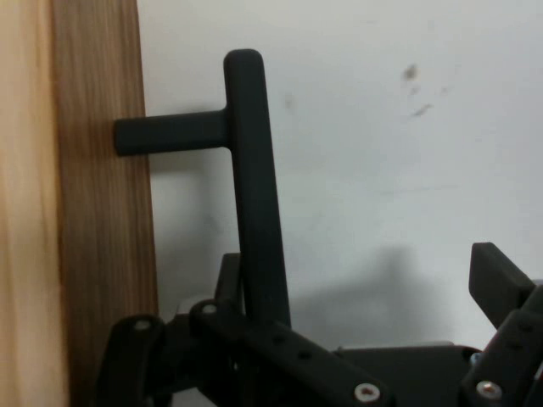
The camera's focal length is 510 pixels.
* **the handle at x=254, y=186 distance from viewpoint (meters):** 0.171
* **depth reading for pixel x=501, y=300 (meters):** 0.159
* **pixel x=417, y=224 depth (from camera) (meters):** 0.230
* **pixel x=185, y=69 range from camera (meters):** 0.243
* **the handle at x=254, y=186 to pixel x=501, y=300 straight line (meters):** 0.085
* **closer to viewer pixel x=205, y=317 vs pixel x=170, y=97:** pixel x=205, y=317
